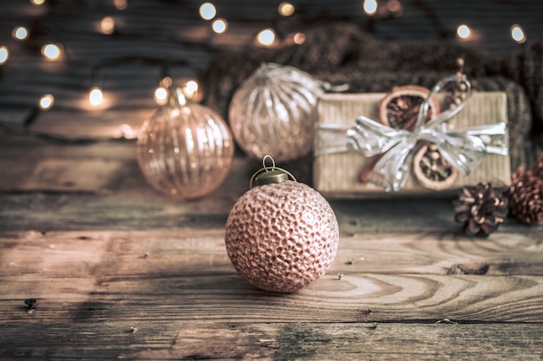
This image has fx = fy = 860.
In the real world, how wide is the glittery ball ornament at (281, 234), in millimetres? 75
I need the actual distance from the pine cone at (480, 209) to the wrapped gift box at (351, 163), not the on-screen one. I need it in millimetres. 112
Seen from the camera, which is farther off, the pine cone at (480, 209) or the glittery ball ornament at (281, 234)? pine cone
